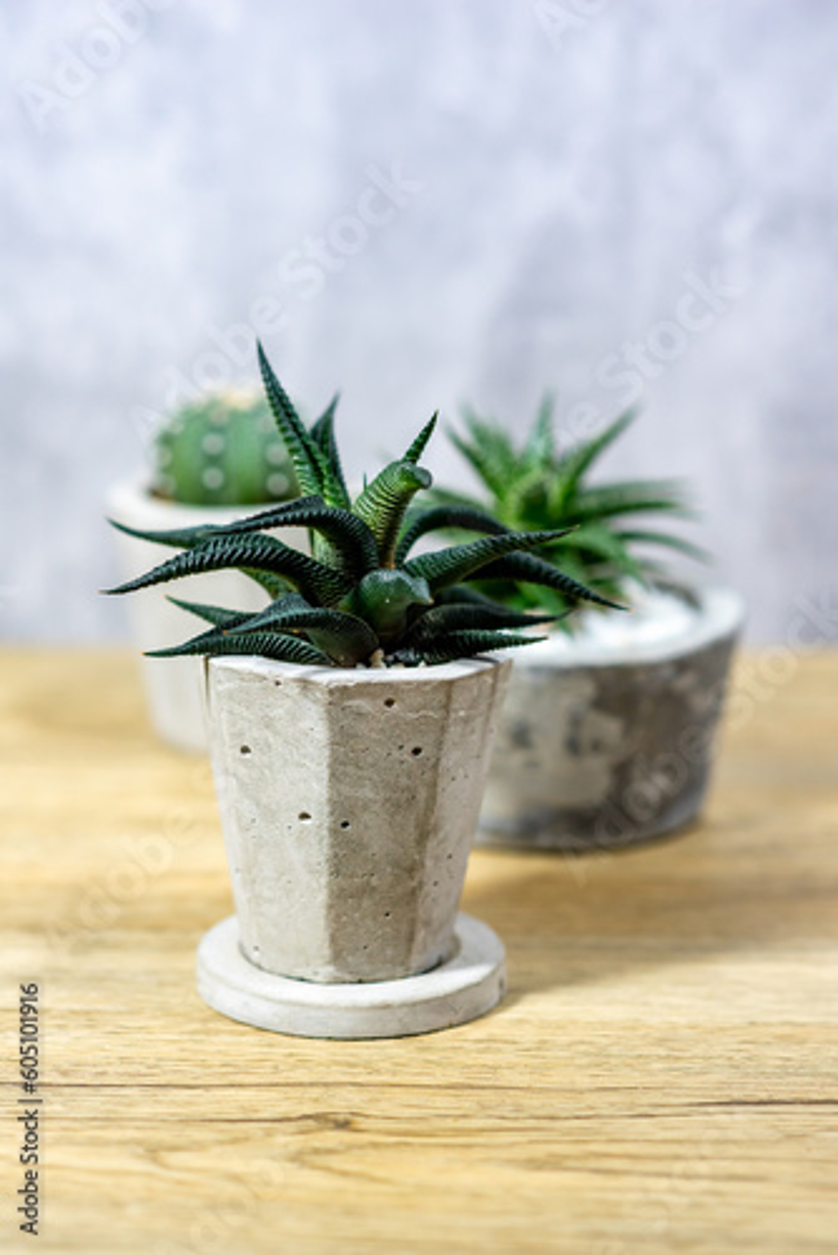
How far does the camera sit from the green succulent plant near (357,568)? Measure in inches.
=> 21 inches
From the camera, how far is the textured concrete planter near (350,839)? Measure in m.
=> 0.52 meters
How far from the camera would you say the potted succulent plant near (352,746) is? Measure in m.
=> 0.51 meters
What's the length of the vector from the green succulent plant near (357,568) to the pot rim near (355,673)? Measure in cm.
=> 3 centimeters
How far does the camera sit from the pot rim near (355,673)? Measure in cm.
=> 51 centimeters
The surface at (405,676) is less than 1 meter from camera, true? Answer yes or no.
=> yes
